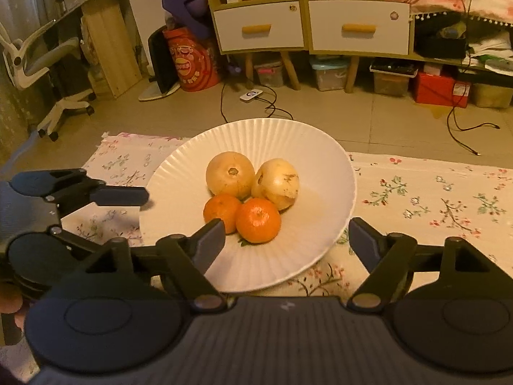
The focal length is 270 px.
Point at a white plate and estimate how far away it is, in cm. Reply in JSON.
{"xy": [313, 224], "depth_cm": 22.2}
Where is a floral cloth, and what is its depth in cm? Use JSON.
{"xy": [492, 198], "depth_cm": 22.9}
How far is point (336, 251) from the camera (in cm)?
21.9
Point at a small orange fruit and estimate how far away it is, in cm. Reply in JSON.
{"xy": [257, 215], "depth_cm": 21.6}
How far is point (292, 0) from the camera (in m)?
0.843
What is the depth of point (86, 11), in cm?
105.6
